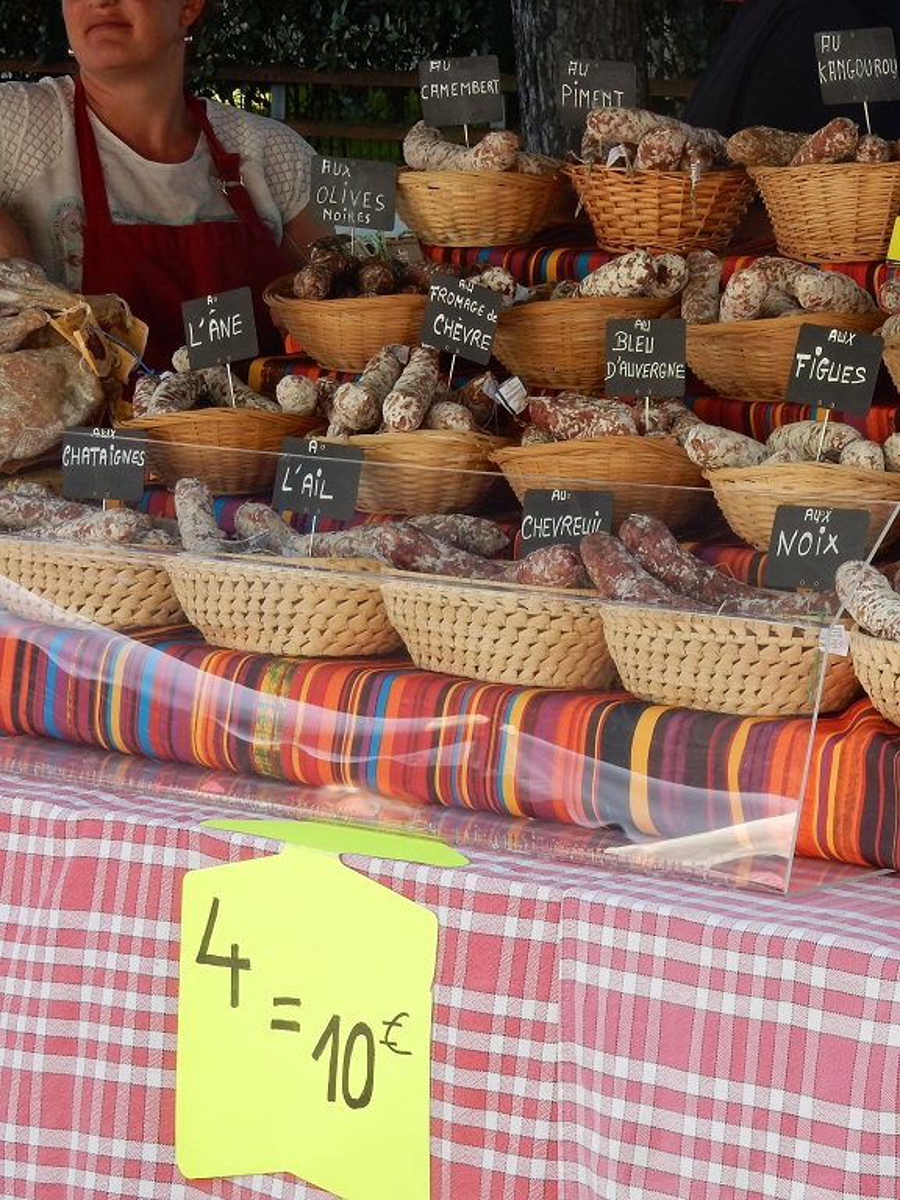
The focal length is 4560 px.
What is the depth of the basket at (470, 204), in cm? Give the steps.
Endpoints: (396, 206), (556, 208)
Real span ≈ 18.3 cm
Apparent span = √((556 - 396)² + (208 - 206)²) = 160 px
Distance from the camera = focal length × real span / apparent span = 4560 × 18.3 / 160 = 521.5 cm
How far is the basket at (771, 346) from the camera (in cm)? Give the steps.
Endpoints: (686, 353), (878, 335)
Real span ≈ 19.7 cm
Apparent span = √((878 - 686)² + (353 - 335)²) = 193 px
Distance from the camera = focal length × real span / apparent span = 4560 × 19.7 / 193 = 465.5 cm
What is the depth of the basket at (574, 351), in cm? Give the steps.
Endpoints: (501, 314), (675, 313)
Real span ≈ 17.3 cm
Apparent span = √((675 - 501)² + (314 - 313)²) = 174 px
Distance from the camera = focal length × real span / apparent span = 4560 × 17.3 / 174 = 453.4 cm
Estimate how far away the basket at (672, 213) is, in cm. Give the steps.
Endpoints: (570, 183), (755, 189)
Real span ≈ 18.8 cm
Apparent span = √((755 - 570)² + (189 - 183)²) = 185 px
Distance from the camera = focal length × real span / apparent span = 4560 × 18.8 / 185 = 463.4 cm
